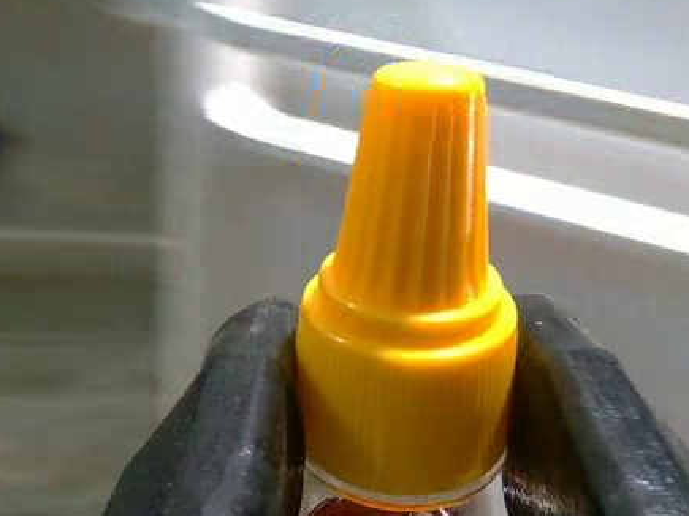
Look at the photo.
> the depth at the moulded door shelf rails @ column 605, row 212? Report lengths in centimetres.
24.7 centimetres.
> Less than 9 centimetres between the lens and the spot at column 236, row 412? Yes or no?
Yes.
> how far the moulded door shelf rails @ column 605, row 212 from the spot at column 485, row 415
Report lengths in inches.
7.6 inches.
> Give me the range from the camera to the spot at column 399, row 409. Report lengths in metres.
0.072 metres.
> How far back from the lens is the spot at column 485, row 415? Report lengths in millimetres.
76 millimetres.
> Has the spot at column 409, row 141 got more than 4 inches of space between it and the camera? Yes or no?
No.
